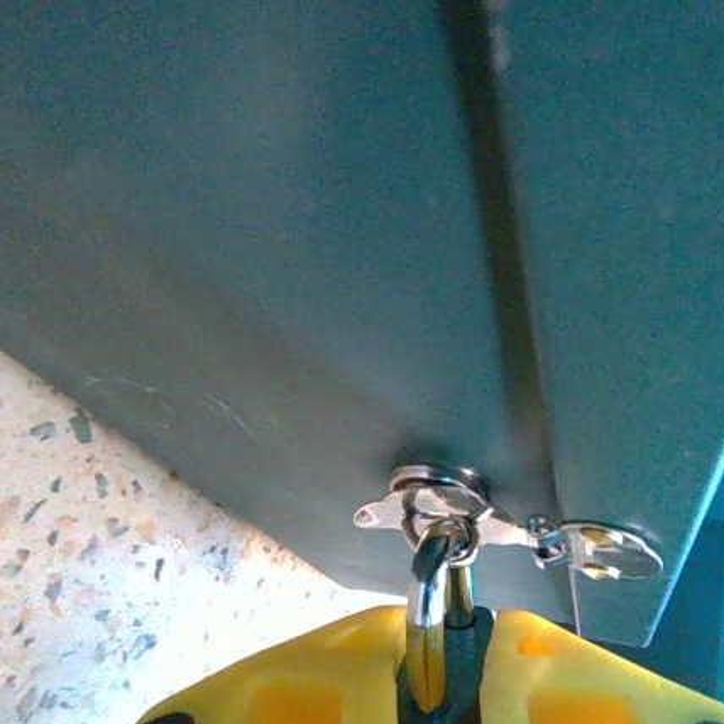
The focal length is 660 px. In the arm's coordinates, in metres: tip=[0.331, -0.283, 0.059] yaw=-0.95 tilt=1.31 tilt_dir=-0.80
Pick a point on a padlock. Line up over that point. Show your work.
Padlock: pixel (430, 596)
Spot straight below the gripper: (159, 592)
Error right in the picture ≈ -0.011 m, ignoring height (the point only appears right of the landing spot because of the viewpoint)
Error up in the picture ≈ 0.016 m
Picture right, in the arm's axes = (cos(yaw), sin(yaw)) = (cos(-0.95), sin(-0.95)) = (0.582, -0.813)
Picture up, in the arm's axes = (-sin(yaw), cos(yaw)) = (0.813, 0.582)
Move = error right * picture right + error up * picture up = -0.011 * (0.582, -0.813) + 0.016 * (0.813, 0.582) = (0.007, 0.018) m
New position = tip + move = (0.331, -0.283) + (0.007, 0.018) = (0.338, -0.265) m
Distance to move = sqrt(0.007^2 + 0.018^2) = 0.019 m
Already lined up (within 0.02 m)? 0.019 < 0.02, so yes
